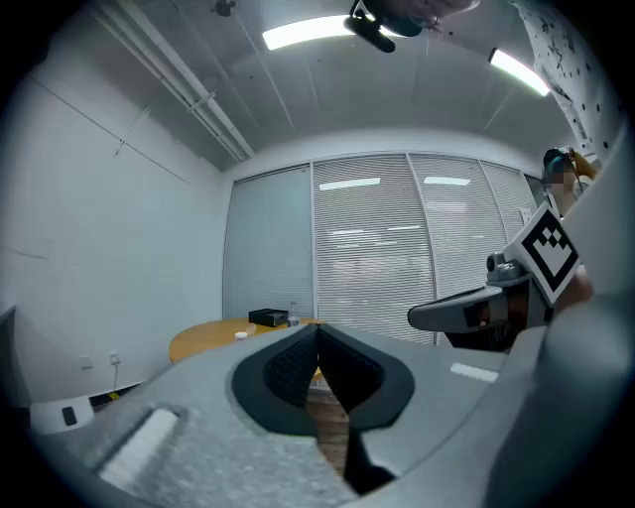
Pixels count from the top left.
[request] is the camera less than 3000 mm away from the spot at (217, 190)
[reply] yes
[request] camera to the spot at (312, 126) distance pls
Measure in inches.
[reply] That's 70.6 in.
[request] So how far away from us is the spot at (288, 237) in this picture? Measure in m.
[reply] About 1.526 m.
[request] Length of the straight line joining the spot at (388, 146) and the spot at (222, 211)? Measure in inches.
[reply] roughly 89.2 in
